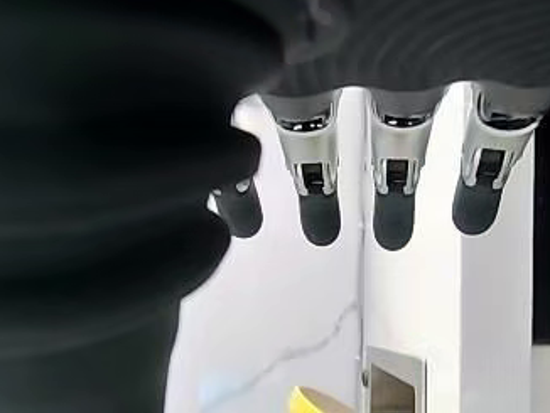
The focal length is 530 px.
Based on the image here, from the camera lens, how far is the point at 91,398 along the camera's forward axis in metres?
0.065

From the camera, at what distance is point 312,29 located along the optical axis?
75 millimetres

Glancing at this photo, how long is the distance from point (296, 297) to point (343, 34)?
2.473 feet

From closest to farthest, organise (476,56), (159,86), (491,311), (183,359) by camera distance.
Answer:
(159,86)
(476,56)
(491,311)
(183,359)

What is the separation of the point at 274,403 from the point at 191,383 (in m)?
0.130

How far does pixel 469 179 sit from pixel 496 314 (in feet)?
0.538

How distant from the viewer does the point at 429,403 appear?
1.070 feet

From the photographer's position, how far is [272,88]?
89mm

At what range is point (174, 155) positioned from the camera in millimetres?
63

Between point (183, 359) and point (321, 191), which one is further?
point (183, 359)

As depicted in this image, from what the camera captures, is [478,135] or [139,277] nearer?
[139,277]

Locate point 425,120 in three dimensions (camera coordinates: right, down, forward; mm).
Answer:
(40, -22, 142)

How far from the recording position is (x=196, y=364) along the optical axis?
0.806 meters

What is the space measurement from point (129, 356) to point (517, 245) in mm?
255

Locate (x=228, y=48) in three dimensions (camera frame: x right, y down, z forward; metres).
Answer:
(-0.005, -0.017, 0.066)

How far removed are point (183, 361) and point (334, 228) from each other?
68.4 centimetres

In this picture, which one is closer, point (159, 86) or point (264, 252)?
point (159, 86)

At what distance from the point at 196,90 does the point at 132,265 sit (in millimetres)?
21

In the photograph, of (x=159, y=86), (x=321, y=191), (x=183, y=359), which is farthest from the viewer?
(x=183, y=359)

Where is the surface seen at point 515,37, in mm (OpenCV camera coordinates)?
(34, -24, 78)

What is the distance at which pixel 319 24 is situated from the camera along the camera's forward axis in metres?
0.075

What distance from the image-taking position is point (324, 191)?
174 mm

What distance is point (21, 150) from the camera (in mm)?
55
